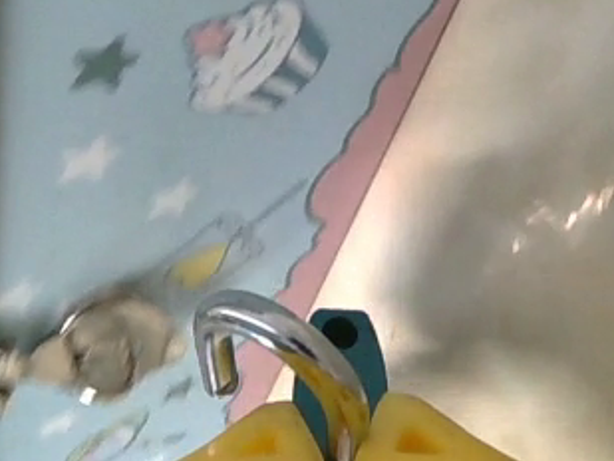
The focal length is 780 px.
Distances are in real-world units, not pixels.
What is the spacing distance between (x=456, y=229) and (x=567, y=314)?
0.02 metres

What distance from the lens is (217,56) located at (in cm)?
8.5

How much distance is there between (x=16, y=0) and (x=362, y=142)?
0.187ft

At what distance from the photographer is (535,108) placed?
93mm

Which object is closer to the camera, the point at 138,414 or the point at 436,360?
the point at 436,360

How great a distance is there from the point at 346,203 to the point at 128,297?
3.7 centimetres

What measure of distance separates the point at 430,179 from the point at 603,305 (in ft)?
0.10

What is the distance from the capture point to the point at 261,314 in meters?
0.09

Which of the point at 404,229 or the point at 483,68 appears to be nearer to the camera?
the point at 483,68

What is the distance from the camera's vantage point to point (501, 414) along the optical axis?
4.33 inches

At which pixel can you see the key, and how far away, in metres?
[0,376], 0.106 metres

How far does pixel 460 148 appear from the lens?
10.6cm

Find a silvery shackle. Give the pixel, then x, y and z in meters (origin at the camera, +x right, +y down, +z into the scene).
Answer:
(275, 330), at (-0.003, 0.011, 0.088)

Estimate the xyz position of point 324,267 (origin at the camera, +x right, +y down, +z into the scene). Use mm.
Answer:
(3, 6, 138)

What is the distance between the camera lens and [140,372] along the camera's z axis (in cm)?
11.8

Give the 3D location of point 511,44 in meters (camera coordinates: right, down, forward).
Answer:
(0.025, -0.023, 0.094)

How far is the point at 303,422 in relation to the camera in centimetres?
8.9

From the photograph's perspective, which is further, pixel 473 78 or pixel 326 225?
pixel 326 225

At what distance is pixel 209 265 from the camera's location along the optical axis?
0.12m
